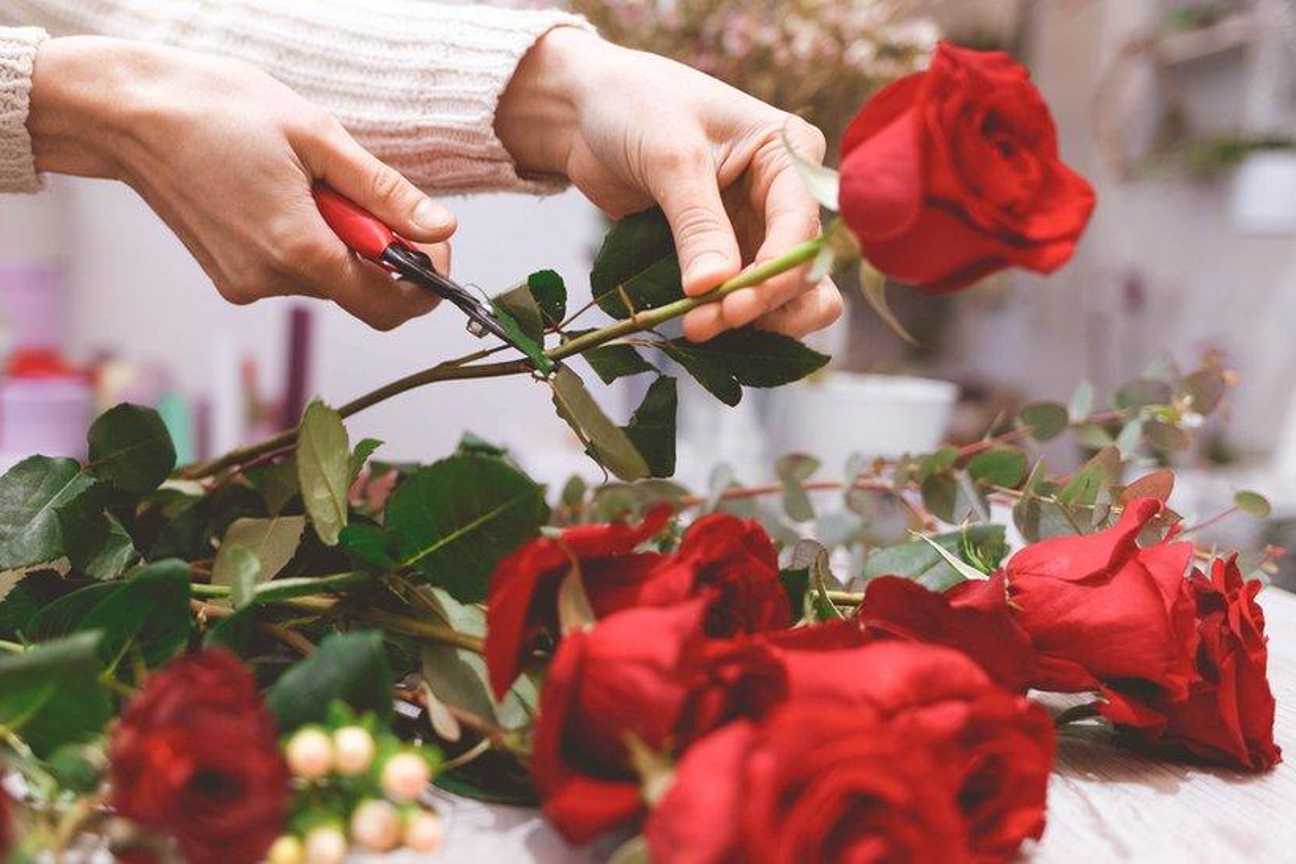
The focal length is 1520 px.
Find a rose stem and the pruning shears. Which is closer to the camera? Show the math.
Rose stem: pixel (522, 369), depth ≈ 43.4 cm
Pruning shears: pixel (414, 268), depth ≈ 48.7 cm
Comparison: 43.4 < 48.7
Closer: rose stem
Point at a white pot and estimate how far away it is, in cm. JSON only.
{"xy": [860, 417], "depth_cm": 84.2}
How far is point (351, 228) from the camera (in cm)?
50.1
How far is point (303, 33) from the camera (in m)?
0.596
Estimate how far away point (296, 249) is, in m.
0.503
